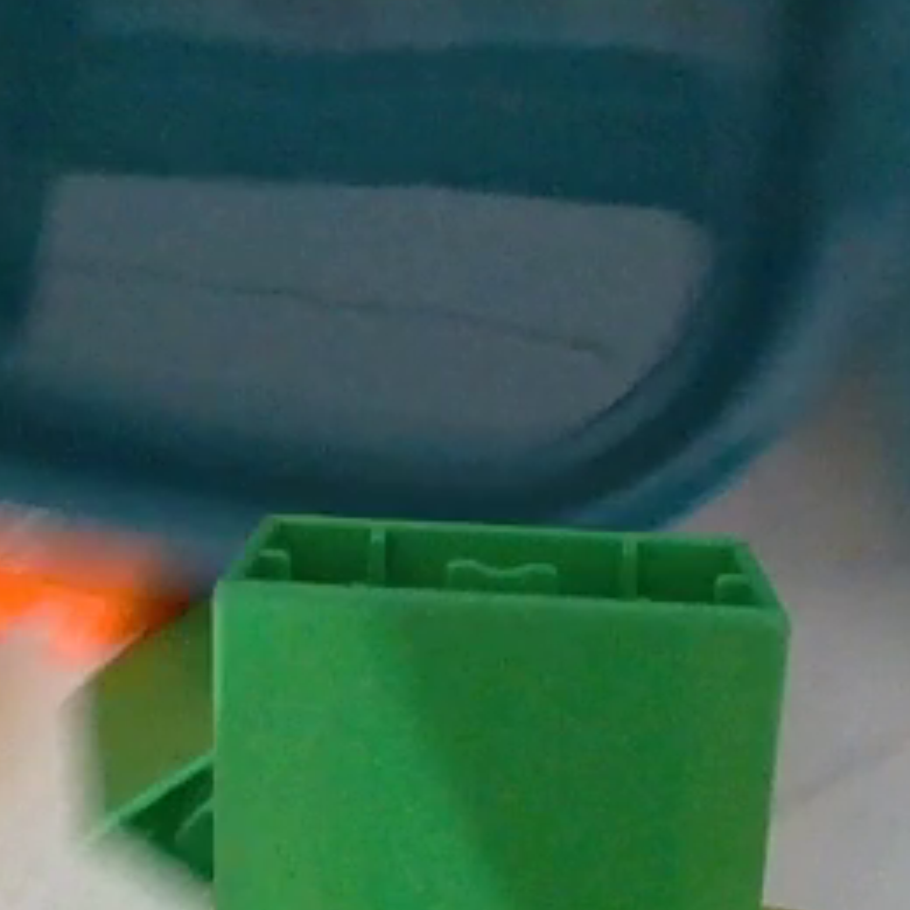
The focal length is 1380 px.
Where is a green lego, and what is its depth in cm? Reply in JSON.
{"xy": [495, 747], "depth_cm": 7.5}
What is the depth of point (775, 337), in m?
0.193
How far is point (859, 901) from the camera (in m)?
0.198
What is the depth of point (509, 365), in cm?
20.8
